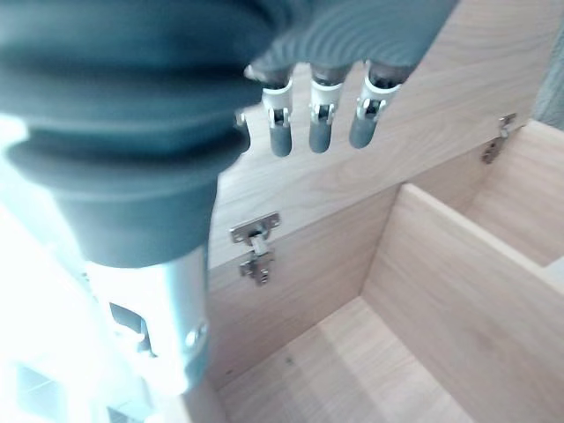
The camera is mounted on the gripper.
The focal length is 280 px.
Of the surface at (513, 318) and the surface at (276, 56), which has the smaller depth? surface at (276, 56)
